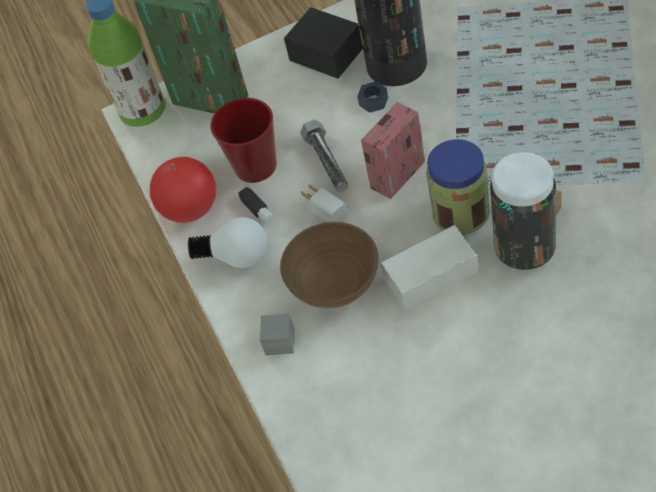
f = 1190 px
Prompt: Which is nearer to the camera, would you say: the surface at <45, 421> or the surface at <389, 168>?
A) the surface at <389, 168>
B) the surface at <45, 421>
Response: A)

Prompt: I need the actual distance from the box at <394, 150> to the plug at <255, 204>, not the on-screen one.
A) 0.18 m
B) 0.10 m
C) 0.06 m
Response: A)

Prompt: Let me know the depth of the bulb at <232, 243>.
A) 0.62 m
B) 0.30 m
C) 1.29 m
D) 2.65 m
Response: C)

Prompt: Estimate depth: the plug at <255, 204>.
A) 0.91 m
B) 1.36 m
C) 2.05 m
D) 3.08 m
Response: B)

